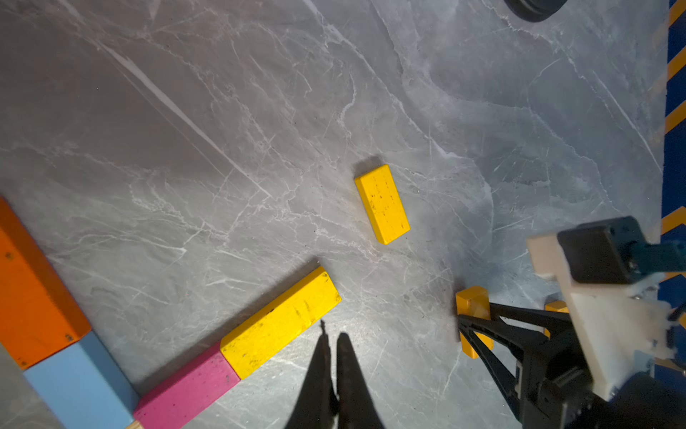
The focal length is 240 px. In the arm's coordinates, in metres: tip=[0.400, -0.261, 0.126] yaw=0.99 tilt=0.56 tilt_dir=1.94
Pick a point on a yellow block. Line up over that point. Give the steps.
Yellow block: pixel (294, 311)
Where the gripper would land: (290, 273)
Error right in the image ≈ 0.000 m
Error up in the image ≈ -0.024 m
Image right, in the arm's axes = (cos(yaw), sin(yaw)) = (cos(0.99), sin(0.99)) = (0.549, 0.836)
Image up, in the arm's axes = (-sin(yaw), cos(yaw)) = (-0.836, 0.549)
Move = error right * image right + error up * image up = 0.000 * (0.549, 0.836) + (-0.024) * (-0.836, 0.549) = (0.020, -0.013) m
Goal = tip + move = (0.400, -0.261) + (0.020, -0.013) = (0.420, -0.274) m
Length of the move = sqrt(0.020^2 + (-0.013)^2) = 0.024 m
Lined up to begin with (within 0.02 m)? 0.024 >= 0.02, so no
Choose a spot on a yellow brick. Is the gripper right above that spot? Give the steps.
Yellow brick: pixel (472, 298)
Where the gripper would land: (290, 273)
Error right in the image ≈ 0.177 m
Error up in the image ≈ -0.035 m
Image right, in the arm's axes = (cos(yaw), sin(yaw)) = (cos(0.99), sin(0.99)) = (0.549, 0.836)
Image up, in the arm's axes = (-sin(yaw), cos(yaw)) = (-0.836, 0.549)
Move = error right * image right + error up * image up = 0.177 * (0.549, 0.836) + (-0.035) * (-0.836, 0.549) = (0.126, 0.129) m
Goal = tip + move = (0.400, -0.261) + (0.126, 0.129) = (0.526, -0.132) m
Length of the move = sqrt(0.126^2 + 0.129^2) = 0.180 m
Lined up (within 0.02 m)? 0.180 >= 0.02, so no
